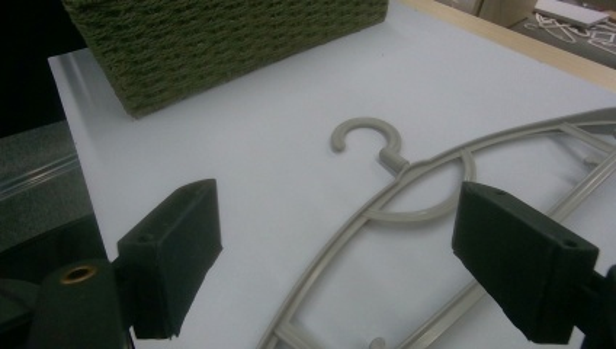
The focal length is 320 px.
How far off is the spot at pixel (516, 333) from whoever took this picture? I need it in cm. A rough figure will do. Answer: Maybe 19 cm.
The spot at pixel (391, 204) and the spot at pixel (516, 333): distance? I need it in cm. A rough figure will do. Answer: ~11 cm
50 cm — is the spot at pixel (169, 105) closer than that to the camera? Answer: yes
